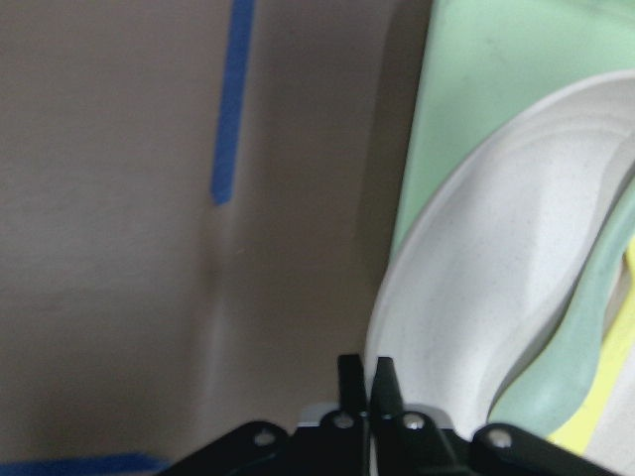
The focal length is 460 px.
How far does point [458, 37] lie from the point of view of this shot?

About 24.6 centimetres.

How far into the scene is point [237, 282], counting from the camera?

About 22.8 centimetres.

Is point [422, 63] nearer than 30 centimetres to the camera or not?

Yes.

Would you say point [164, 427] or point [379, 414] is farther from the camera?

Point [164, 427].

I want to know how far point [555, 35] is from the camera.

About 26.5 centimetres.

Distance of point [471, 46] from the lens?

About 24.9 centimetres.

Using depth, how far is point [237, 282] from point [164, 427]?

About 8.0 centimetres.

